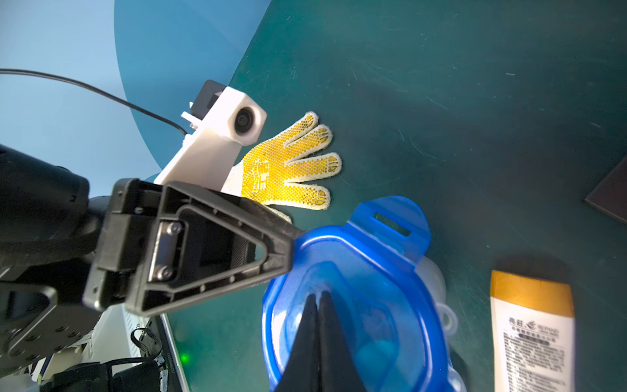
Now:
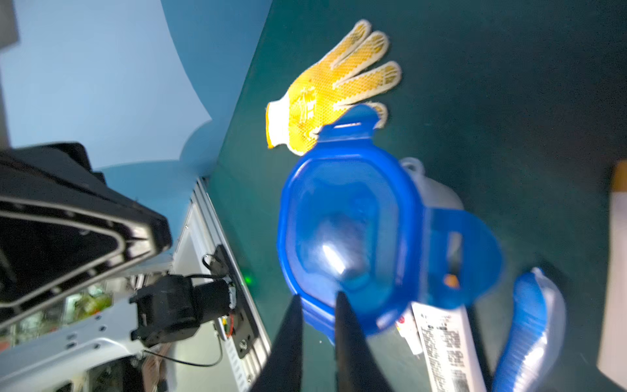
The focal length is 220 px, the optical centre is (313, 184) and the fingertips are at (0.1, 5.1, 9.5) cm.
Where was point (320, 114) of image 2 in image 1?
[271, 188]
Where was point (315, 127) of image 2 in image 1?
[267, 199]
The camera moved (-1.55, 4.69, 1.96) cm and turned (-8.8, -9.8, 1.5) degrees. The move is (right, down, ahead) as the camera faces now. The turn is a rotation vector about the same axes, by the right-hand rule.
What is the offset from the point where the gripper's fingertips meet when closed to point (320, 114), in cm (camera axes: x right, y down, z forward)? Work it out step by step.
Same point in image 1: (271, 188)
Lens distortion: small, but non-square pixels can throw off triangulation
Estimated depth ≈ 31.3 cm
Right of the camera ≈ 0.9 cm
Down from the camera ≈ -9.1 cm
Offset = (right, down, depth) − fingertips = (0.9, -9.1, 31.3) − (0.1, 5.1, 9.5) = (0.8, -14.2, 21.8) cm
Is that point where the fingertips would close? no
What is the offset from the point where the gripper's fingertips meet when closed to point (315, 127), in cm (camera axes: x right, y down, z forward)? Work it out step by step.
Same point in image 1: (267, 199)
Lens distortion: small, but non-square pixels can throw off triangulation
Estimated depth ≈ 31.4 cm
Right of the camera ≈ 0.3 cm
Down from the camera ≈ -7.5 cm
Offset = (right, down, depth) − fingertips = (0.3, -7.5, 31.4) − (0.1, 5.1, 9.5) = (0.2, -12.6, 21.9) cm
Is that point where the fingertips would close? no
